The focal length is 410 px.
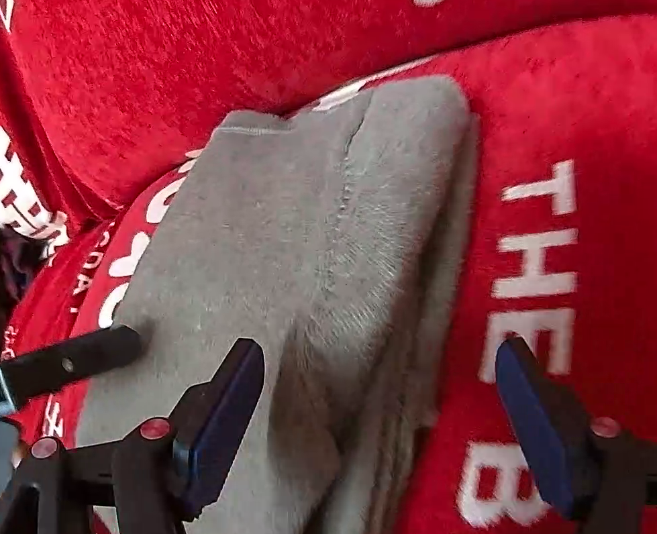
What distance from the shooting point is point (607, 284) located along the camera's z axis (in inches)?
5.12

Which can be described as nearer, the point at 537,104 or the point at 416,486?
the point at 416,486

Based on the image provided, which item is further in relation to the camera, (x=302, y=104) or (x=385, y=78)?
(x=302, y=104)

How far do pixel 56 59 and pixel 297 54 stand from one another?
28.1 centimetres

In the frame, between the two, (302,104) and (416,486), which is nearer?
(416,486)

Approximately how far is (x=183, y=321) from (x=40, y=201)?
59.4cm

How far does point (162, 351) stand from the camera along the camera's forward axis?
0.19 metres

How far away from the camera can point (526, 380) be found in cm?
9.0

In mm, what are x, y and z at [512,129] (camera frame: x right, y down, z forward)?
(95, -72, 193)

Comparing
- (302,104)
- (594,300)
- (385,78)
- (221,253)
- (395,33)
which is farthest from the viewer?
(302,104)

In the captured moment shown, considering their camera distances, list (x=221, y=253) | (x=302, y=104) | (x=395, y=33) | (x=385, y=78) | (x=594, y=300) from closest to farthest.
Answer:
(x=594, y=300) → (x=221, y=253) → (x=395, y=33) → (x=385, y=78) → (x=302, y=104)

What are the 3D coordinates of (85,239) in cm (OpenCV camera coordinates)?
(-43.0, -4.1, 63.8)

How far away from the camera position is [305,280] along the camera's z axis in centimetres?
17.3

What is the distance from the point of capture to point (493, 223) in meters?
0.17

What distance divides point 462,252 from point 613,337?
0.08 m

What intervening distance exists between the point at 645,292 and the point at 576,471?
0.308 feet

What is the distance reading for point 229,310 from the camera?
0.19 metres

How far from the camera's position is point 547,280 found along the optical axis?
14.6cm

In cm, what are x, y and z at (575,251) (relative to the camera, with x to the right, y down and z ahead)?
(9.8, -0.5, 14.4)

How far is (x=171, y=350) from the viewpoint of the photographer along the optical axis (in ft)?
0.63

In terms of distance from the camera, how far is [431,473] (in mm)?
138

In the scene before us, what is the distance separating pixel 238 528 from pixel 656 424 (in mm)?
150

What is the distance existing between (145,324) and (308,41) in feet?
0.70
